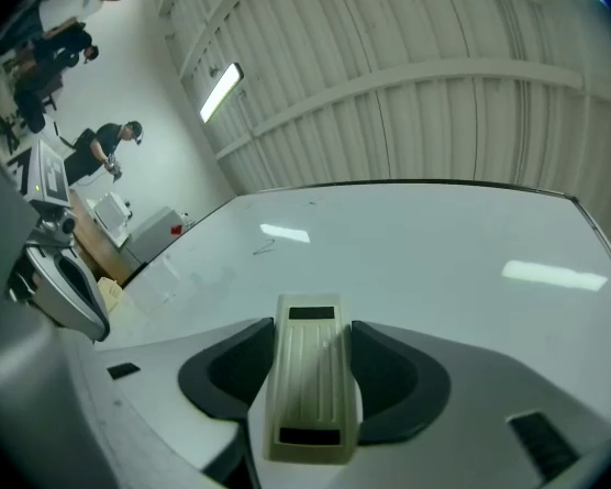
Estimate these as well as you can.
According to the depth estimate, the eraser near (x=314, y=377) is 8.2 cm from the camera.
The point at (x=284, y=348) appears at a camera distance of 9.4 cm.
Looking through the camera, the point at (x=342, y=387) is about 7.7 cm away.
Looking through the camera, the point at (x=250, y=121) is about 188.3 cm away.
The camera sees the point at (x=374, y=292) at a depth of 16.1 cm.
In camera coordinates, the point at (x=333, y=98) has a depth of 108.5 cm.
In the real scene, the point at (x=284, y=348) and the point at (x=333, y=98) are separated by 162.4 cm, point to point.
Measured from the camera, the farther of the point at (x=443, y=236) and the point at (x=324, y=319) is the point at (x=443, y=236).
